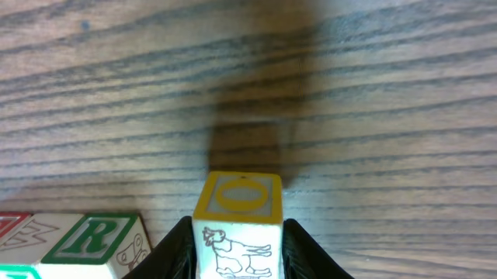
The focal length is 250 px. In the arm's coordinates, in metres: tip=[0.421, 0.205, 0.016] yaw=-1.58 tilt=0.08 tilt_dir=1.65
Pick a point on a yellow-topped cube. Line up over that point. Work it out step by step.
Yellow-topped cube: pixel (236, 203)
Spot straight below the gripper: (245, 230)
Error right in the picture ≈ -0.003 m
Error up in the picture ≈ 0.015 m
Picture right, in the arm's axes = (cos(yaw), sin(yaw)) = (cos(-1.58), sin(-1.58)) = (-0.009, -1.000)
Picture up, in the arm's axes = (-sin(yaw), cos(yaw)) = (1.000, -0.009)
Move = error right × picture right + error up × picture up = -0.003 × (-0.009, -1.000) + 0.015 × (1.000, -0.009) = (0.015, 0.003) m
Goal = tip + move = (0.421, 0.205) + (0.015, 0.003) = (0.436, 0.208) m
Length of the move = √(0.015² + 0.003²) = 0.015 m
Lined up already (within 0.02 m)? 0.015 < 0.02, so yes
